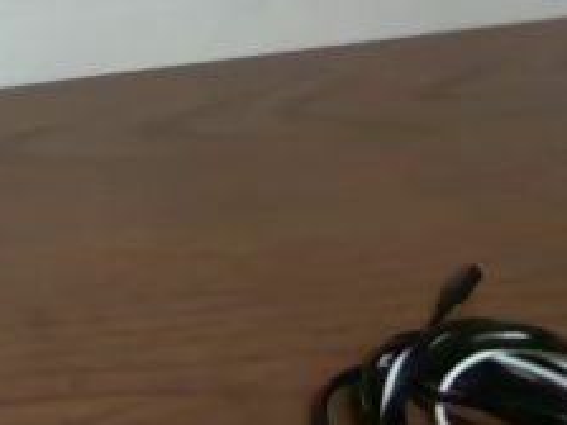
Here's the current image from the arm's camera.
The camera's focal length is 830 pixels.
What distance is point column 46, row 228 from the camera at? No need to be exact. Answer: 17in.
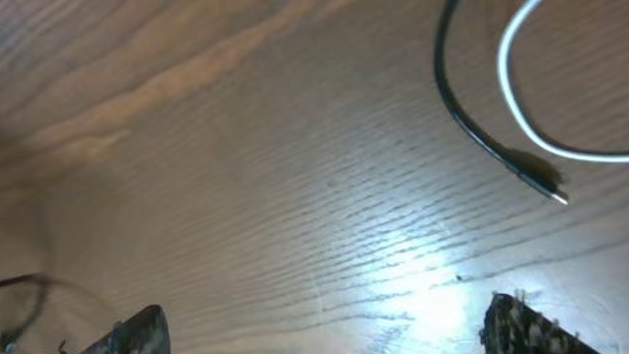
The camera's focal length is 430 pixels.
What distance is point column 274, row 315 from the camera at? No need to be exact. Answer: 11in.
